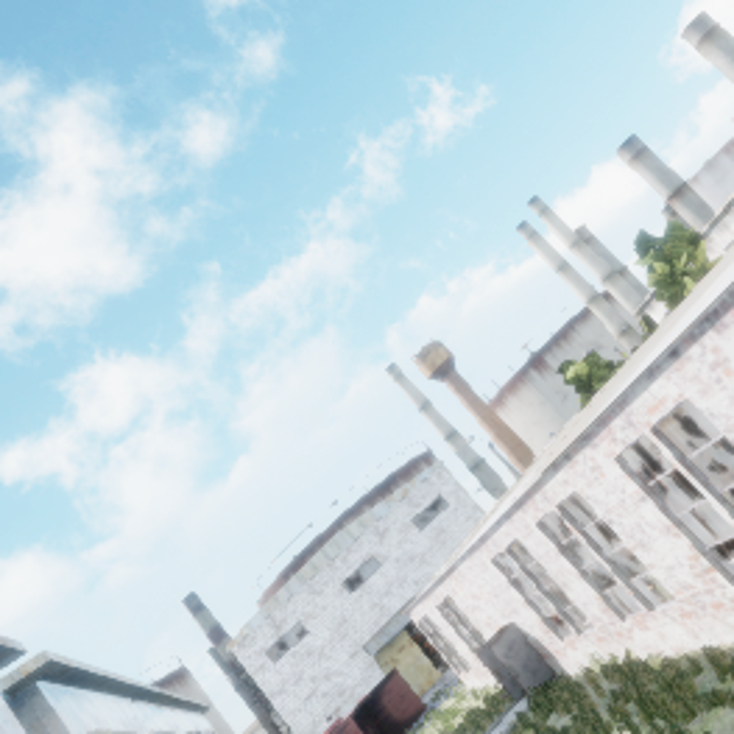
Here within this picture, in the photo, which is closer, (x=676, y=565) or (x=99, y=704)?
(x=676, y=565)

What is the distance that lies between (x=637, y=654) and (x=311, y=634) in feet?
142

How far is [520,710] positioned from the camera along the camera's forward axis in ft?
103

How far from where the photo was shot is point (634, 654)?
23.0 m

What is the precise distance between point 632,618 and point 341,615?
1747 inches

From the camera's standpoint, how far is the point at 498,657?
3047 centimetres

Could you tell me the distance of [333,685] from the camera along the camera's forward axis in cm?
6281

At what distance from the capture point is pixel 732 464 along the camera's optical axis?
3108 cm

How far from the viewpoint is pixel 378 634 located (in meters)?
63.6

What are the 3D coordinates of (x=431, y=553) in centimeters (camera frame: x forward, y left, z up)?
(6600, -522, -1293)

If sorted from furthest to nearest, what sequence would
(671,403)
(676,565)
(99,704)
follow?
1. (99,704)
2. (676,565)
3. (671,403)

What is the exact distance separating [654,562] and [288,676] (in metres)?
48.1

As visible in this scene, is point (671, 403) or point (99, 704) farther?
point (99, 704)

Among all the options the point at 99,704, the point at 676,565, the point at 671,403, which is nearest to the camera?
the point at 671,403

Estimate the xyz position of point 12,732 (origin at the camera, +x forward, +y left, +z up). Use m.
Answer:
(12.02, 4.05, -4.22)

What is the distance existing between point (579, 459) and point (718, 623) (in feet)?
14.0

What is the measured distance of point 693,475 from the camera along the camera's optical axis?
15.1 metres

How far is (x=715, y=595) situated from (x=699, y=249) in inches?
987

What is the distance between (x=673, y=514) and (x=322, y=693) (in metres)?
49.8

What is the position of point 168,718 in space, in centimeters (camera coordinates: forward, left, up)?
(2981, 561, -1036)

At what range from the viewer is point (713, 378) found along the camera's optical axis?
12841 millimetres

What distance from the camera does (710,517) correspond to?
101ft

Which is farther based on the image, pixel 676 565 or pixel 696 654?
pixel 696 654
